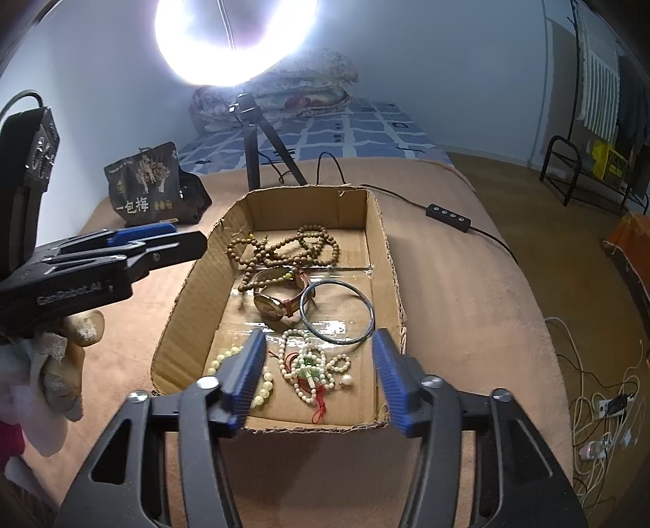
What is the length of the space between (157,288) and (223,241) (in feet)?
0.41

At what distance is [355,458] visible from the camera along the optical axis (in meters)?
0.15

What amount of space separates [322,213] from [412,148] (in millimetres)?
445

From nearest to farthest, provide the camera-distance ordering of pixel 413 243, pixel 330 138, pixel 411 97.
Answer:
pixel 413 243 < pixel 330 138 < pixel 411 97

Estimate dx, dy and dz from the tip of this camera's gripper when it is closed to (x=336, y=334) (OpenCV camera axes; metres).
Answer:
(0.014, 0.021, 0.090)

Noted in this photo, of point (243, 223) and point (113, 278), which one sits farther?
point (243, 223)

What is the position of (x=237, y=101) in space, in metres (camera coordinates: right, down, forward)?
(-0.118, -0.244, 0.286)

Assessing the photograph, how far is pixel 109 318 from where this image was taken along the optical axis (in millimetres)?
255

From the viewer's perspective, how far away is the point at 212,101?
86.1 centimetres

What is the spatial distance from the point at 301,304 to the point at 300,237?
4.27 inches

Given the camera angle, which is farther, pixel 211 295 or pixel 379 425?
pixel 211 295

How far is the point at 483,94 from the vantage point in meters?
1.03

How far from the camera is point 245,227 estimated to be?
315 mm

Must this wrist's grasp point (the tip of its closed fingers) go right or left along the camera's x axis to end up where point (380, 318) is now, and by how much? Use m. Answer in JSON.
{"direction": "right", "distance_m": 0.051}

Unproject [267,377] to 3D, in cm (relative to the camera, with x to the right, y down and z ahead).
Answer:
(-4.2, 8.7, 18.6)

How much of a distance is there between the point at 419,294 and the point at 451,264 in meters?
0.07

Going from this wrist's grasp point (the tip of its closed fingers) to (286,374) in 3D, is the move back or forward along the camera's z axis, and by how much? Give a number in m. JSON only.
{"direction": "forward", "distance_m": 0.059}

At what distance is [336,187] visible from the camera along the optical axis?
0.29 meters

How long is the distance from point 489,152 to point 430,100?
583 millimetres

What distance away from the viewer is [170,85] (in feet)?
2.32

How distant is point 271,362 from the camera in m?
0.20

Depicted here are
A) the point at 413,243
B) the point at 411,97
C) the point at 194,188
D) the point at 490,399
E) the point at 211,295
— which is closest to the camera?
the point at 490,399

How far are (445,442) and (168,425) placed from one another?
0.279ft

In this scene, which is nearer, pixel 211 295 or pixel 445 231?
pixel 211 295

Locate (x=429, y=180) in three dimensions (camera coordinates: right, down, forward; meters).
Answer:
(0.210, -0.172, 0.423)

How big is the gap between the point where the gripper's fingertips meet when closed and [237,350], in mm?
110

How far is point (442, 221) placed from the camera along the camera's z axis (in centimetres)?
32.8
